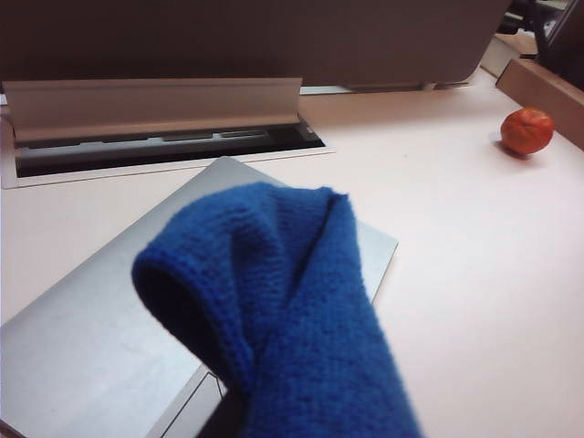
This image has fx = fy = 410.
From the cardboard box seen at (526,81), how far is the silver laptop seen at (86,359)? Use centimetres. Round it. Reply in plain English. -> The silver laptop seen at (86,359) lies at a distance from the cardboard box seen at (526,81) of about 92 cm.
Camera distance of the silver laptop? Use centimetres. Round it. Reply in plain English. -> In this image, the depth of the silver laptop is roughly 29 cm.
